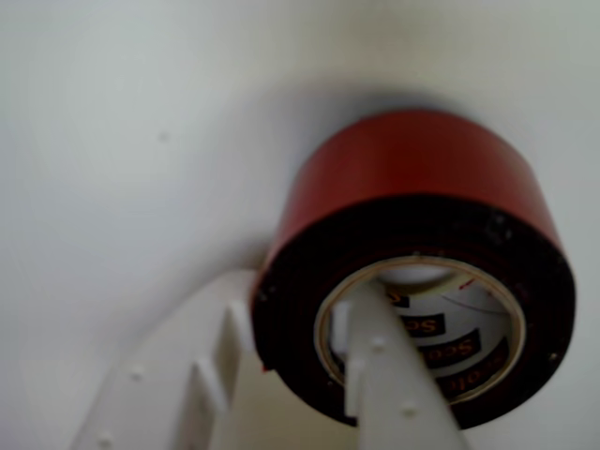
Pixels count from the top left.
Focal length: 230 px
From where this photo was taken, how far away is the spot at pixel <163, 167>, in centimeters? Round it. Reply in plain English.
Looks like 13cm.
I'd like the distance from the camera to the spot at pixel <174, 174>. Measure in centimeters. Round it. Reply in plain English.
Close to 13cm.
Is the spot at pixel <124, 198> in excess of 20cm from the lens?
No.
